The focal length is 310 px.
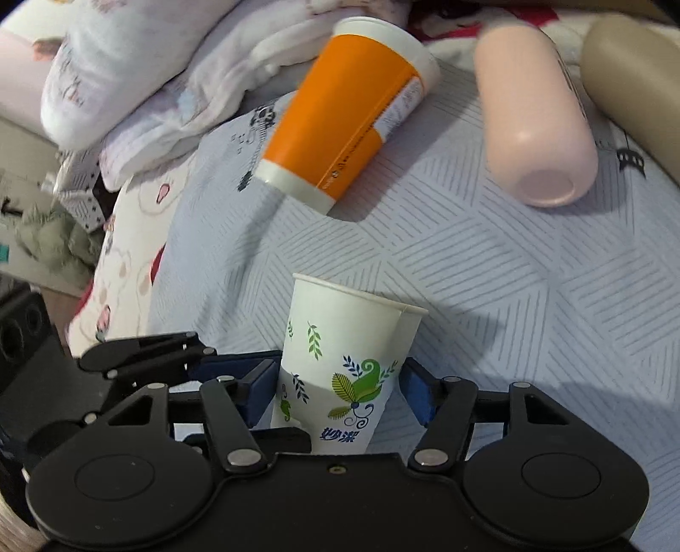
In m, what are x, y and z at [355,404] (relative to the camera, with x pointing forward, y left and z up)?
(0.119, -0.008, -0.042)

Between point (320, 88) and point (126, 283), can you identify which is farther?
point (126, 283)

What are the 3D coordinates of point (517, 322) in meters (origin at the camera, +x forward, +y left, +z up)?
(0.139, -0.090, -0.013)

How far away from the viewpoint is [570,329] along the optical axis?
4.82 inches

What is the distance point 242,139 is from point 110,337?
1.303ft

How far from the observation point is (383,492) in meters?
0.048

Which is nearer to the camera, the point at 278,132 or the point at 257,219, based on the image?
the point at 278,132

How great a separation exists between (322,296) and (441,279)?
0.264 feet

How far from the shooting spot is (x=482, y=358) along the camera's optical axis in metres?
0.144

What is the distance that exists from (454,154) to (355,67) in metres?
0.084

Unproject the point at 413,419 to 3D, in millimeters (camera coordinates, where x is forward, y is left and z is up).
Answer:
(156, -41, -65)

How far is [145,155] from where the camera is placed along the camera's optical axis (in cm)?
41.6

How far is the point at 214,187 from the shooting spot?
33.2 cm

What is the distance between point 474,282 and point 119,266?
0.588 meters

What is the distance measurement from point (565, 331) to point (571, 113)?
0.340ft

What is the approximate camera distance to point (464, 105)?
18.3cm

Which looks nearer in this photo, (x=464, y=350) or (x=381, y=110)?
(x=464, y=350)

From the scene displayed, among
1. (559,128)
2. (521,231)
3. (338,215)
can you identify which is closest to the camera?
(559,128)

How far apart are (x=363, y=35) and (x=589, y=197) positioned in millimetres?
167

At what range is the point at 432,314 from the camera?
0.165 m

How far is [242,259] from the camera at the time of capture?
0.254m

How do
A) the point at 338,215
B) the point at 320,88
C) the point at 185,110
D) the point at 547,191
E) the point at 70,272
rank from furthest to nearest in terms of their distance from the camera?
the point at 70,272
the point at 185,110
the point at 338,215
the point at 320,88
the point at 547,191

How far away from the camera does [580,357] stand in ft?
0.381
